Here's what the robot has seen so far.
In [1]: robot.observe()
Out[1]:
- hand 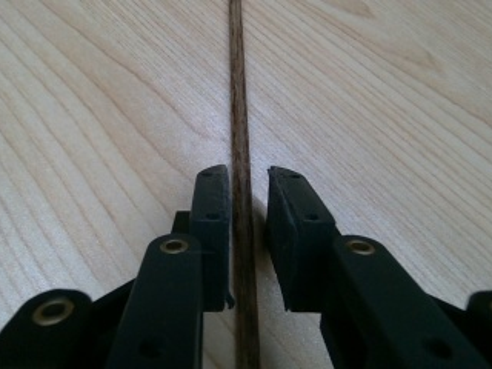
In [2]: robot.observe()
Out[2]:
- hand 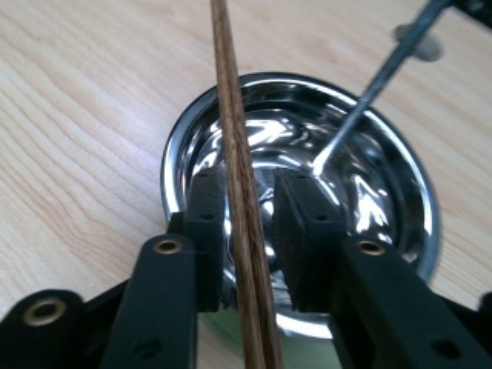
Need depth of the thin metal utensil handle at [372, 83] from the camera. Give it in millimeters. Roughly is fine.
189

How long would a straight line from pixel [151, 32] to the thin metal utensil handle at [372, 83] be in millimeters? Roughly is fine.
165

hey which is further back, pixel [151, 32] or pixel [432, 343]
pixel [151, 32]

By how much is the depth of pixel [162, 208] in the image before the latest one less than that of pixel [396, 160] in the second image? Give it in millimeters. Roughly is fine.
78

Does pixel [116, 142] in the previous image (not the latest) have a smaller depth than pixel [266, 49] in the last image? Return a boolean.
True

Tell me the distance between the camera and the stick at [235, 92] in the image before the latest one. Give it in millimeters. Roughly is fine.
128

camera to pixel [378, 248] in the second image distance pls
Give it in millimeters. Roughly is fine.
74

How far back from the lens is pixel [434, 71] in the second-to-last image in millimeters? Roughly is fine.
143

